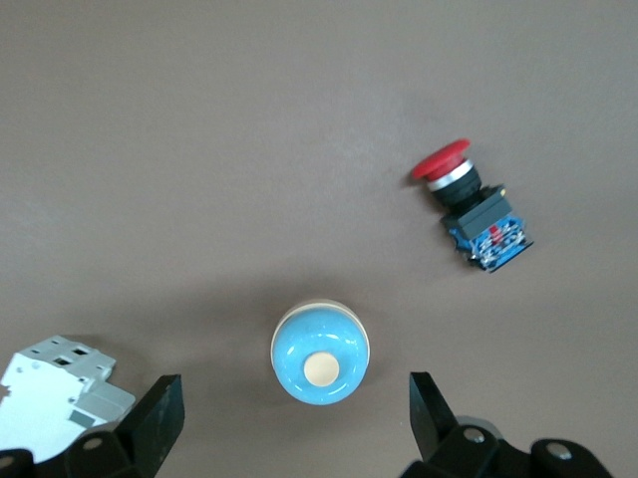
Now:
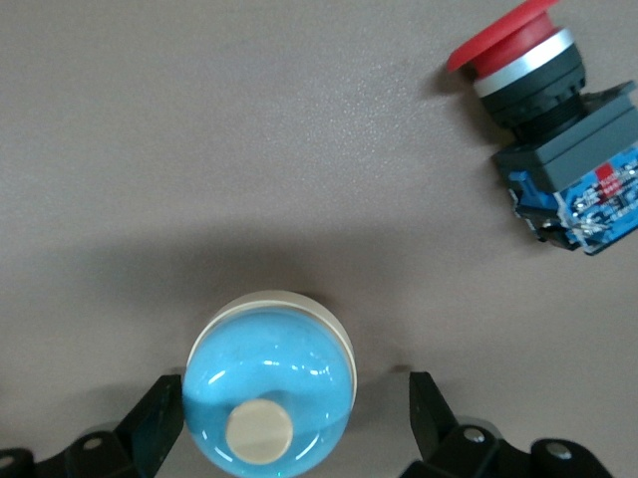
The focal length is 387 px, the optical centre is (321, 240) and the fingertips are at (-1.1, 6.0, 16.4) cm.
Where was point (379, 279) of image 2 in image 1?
[380, 291]
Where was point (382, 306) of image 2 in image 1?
[382, 307]
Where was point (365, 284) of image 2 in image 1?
[372, 294]
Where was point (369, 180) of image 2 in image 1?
[372, 234]
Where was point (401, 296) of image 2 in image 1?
[393, 300]
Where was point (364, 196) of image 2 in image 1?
[369, 243]
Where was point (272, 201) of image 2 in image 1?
[317, 247]
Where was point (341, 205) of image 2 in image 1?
[357, 248]
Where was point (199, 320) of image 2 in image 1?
[275, 319]
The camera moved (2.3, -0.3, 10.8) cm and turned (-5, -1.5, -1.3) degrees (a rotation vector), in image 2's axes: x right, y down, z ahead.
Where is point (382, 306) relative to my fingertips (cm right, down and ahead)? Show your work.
In image 1: (382, 307)
Lens distortion: small
Without the rotation = (382, 307) rotated by (5, 1.5, 1.3) degrees = (391, 274)
Parallax in y = 274 - 306 = -32 px
Pixels from centre = 274 - 240 = 34 px
Depth = (focal length · move down - pixels from centre · move ahead) / parallax = (387 · (-0.3) - 34 · 10.8) / (-32) = (-116.1 - 367.2) / (-32) = -483.3 / (-32) = 15.1 cm
Right of the camera = (x - centre x) · depth / focal length = (382 - 321) · 15.1 / 387 = 2.4 cm
Down from the camera = (y - centre y) · depth / focal length = (306 - 240) · 15.1 / 387 = 2.6 cm
Offset = (right, down, depth) - fingertips = (2.4, 2.6, 15.1) - (-1.1, 6.0, 16.4) = (3.5, -3.4, -1.3) cm
Between the fingers? no
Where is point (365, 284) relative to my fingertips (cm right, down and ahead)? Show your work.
In image 1: (372, 294)
Lens distortion: small
Without the rotation = (372, 294) rotated by (5, 1.5, 1.3) degrees = (381, 261)
Parallax in y = 261 - 284 = -23 px
Pixels from centre = 261 - 240 = 21 px
Depth = (focal length · move down - pixels from centre · move ahead) / parallax = (387 · (-0.3) - 21 · 10.8) / (-23) = (-116.1 - 226.8) / (-23) = -342.9 / (-23) = 14.9 cm
Right of the camera = (x - centre x) · depth / focal length = (365 - 321) · 14.9 / 387 = 1.7 cm
Down from the camera = (y - centre y) · depth / focal length = (284 - 240) · 14.9 / 387 = 1.7 cm
Offset = (right, down, depth) - fingertips = (1.7, 1.7, 14.9) - (-1.1, 6.0, 16.4) = (2.8, -4.3, -1.5) cm
Between the fingers? no
